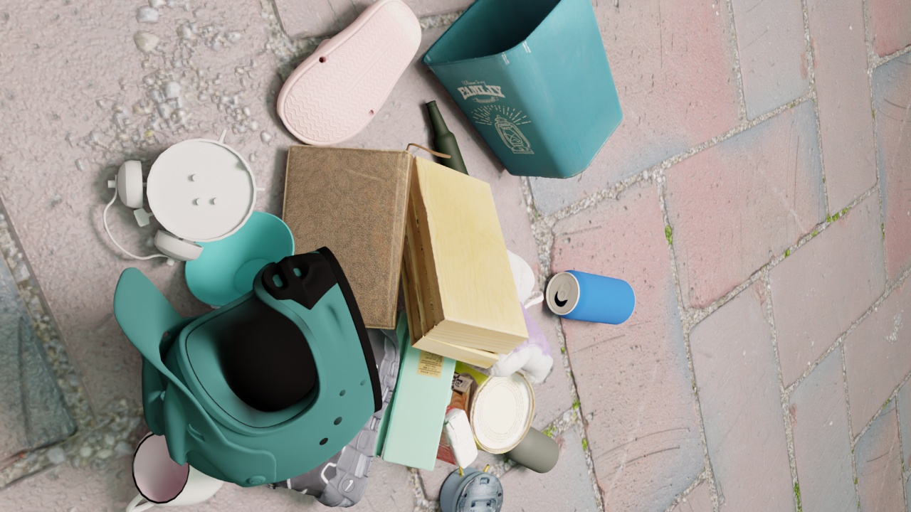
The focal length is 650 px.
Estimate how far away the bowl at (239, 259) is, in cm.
72.3
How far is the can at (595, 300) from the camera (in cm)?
107.6
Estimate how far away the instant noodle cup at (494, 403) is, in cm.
93.2
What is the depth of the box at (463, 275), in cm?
81.7
